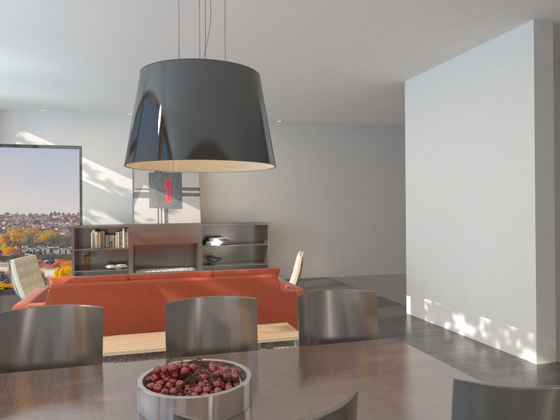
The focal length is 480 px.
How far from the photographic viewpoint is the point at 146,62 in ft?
18.6

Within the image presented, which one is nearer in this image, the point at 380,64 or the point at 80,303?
the point at 80,303

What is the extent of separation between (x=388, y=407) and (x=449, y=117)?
453 cm

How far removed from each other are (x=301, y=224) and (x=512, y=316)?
5.49 meters

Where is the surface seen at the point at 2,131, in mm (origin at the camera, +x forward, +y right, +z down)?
(8355, -4782, -1279)

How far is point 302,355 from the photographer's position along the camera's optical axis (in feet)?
7.87

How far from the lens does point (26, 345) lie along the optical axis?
233 centimetres

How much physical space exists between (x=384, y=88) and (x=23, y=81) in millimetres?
4940

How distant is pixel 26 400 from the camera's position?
1861mm

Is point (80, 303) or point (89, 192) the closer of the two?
point (80, 303)

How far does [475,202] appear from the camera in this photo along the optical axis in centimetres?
521

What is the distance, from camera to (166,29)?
4.61 metres

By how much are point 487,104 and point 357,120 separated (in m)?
4.56

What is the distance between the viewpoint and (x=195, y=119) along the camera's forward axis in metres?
1.59

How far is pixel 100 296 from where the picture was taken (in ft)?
13.9

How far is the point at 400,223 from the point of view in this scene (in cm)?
1046

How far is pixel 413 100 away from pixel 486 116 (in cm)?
147

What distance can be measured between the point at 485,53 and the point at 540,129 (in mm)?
1107

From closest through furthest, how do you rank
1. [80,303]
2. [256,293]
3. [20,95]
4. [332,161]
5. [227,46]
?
1. [80,303]
2. [256,293]
3. [227,46]
4. [20,95]
5. [332,161]

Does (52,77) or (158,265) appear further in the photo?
(158,265)

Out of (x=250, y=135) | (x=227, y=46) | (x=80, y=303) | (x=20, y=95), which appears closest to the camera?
(x=250, y=135)

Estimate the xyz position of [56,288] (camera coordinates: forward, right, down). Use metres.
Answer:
(4.11, -1.90, 0.70)

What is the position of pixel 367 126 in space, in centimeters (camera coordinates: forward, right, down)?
(1026, 186, -168)
